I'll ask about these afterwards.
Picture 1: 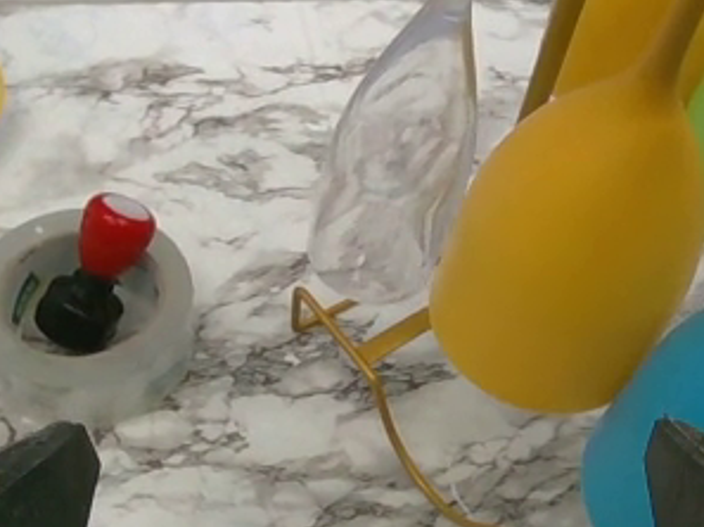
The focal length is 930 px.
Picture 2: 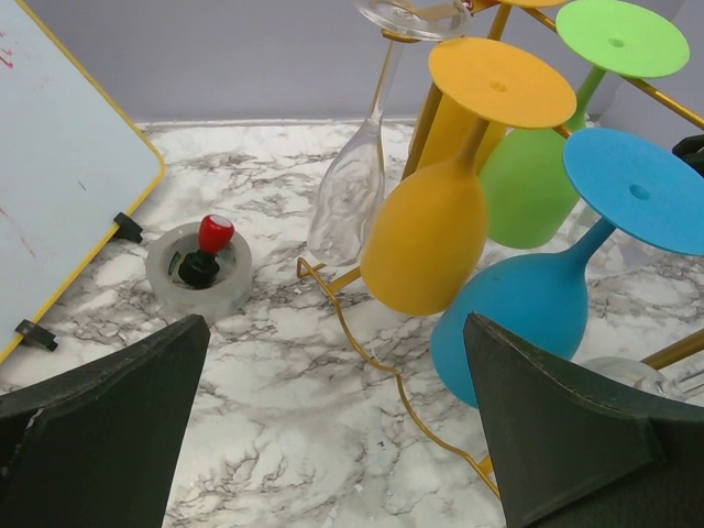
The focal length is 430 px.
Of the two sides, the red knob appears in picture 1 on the left.
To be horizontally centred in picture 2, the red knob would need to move right.
